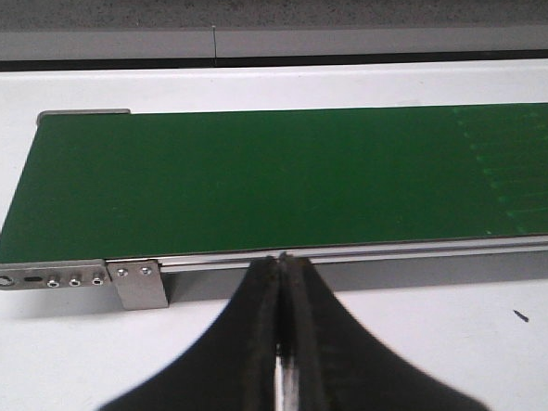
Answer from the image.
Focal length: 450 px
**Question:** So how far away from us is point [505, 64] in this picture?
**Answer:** 0.620 meters

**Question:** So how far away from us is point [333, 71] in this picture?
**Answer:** 0.579 meters

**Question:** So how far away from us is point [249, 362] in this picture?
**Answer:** 0.072 meters

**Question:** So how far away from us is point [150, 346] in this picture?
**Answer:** 0.358 meters

